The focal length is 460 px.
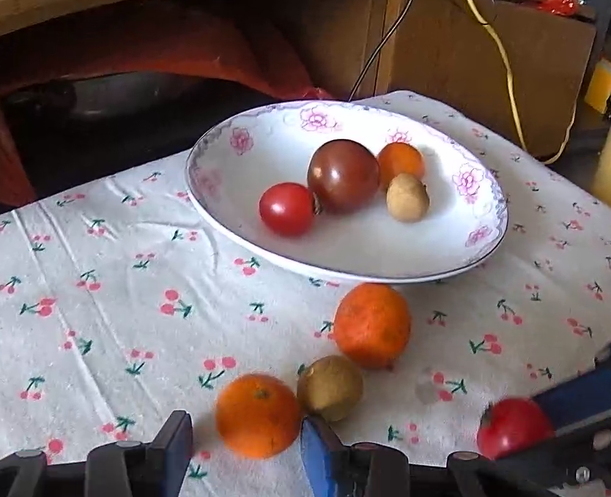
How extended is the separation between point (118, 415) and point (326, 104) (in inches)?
9.91

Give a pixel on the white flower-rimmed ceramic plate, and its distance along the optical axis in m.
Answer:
(476, 254), 0.218 m

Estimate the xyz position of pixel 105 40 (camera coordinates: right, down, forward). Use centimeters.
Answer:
(-16.3, -18.6, 33.8)

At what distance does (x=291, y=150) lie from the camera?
31.1 cm

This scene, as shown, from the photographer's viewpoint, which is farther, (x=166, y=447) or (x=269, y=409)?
(x=269, y=409)

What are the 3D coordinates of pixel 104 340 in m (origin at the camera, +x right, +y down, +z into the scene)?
(-0.088, 0.039, 0.185)

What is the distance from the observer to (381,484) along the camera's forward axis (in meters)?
0.082

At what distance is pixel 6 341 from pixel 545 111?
0.703 m

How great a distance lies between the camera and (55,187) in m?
0.314

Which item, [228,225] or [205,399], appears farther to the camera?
[228,225]

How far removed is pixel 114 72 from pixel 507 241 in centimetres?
31.2

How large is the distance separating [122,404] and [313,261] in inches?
4.56

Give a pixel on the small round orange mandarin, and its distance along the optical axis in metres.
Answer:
[257, 414], 0.144 metres

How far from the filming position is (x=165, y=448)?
102mm

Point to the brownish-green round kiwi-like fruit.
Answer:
(329, 387)

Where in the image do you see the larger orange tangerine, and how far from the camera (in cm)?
[372,326], 17.6 cm

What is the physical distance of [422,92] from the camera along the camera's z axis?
0.464 m

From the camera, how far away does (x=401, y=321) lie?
0.180 metres

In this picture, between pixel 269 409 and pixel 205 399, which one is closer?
pixel 269 409

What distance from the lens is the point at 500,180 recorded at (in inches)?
13.15

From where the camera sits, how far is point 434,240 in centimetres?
25.8
